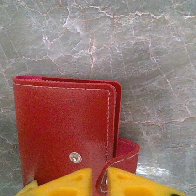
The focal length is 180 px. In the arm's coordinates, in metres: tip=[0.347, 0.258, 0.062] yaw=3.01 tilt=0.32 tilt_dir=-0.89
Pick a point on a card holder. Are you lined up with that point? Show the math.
Card holder: at (65, 123)
Where the gripper would land: (108, 154)
Gap right in the picture: about -0.028 m
Gap up in the picture: about 0.020 m
Picture right, in the arm's axes = (cos(yaw), sin(yaw)) = (cos(3.01), sin(3.01)) = (-0.991, 0.131)
Picture up, in the arm's axes = (-sin(yaw), cos(yaw)) = (-0.131, -0.991)
Move = gap right * picture right + gap up * picture up = -0.028 * (-0.991, 0.131) + 0.020 * (-0.131, -0.991) = (0.025, -0.023) m
New position = tip + move = (0.347, 0.258) + (0.025, -0.023) = (0.372, 0.235) m
Distance to move = sqrt(0.025^2 + (-0.023)^2) = 0.034 m
Lined up (within 0.02 m)? 0.034 >= 0.02, so no
